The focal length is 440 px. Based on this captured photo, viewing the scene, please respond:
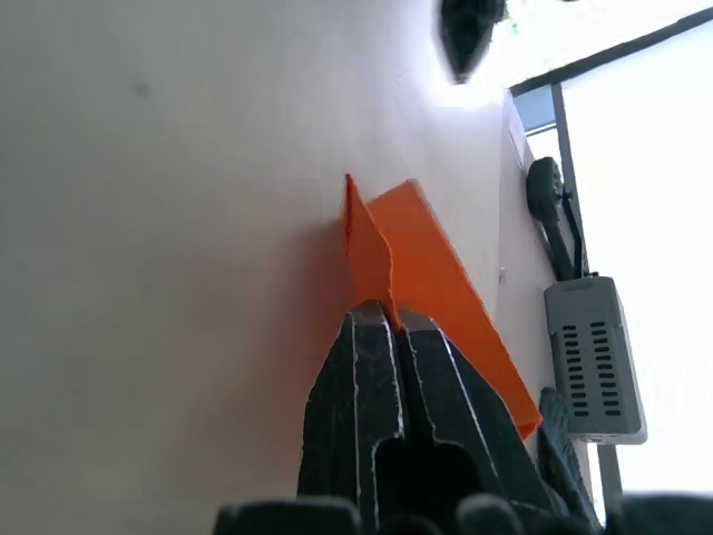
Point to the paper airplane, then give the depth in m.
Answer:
(446, 278), 0.144 m

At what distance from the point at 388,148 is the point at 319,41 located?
0.236 feet

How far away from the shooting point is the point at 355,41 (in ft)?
0.807

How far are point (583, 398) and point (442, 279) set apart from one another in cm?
42.2

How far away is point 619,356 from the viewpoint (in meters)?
0.478

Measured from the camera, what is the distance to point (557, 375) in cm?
50.1

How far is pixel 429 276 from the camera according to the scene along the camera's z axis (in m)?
0.144

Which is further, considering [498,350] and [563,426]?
[563,426]

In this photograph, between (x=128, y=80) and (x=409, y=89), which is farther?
(x=409, y=89)

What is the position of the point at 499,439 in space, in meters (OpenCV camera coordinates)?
(0.020, 0.024, 0.060)

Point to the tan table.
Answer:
(166, 278)

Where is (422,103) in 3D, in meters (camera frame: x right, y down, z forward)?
(0.049, -0.120, 0.323)

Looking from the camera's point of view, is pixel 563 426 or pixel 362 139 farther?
pixel 563 426

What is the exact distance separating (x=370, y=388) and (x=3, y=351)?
0.075m

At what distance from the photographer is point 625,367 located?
18.60 inches

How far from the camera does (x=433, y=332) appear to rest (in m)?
0.077

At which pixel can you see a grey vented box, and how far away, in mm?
(595, 356), 486 mm

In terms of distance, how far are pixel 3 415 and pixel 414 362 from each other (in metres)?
0.080

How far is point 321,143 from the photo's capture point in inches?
7.70

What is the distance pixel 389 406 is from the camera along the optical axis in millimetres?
61
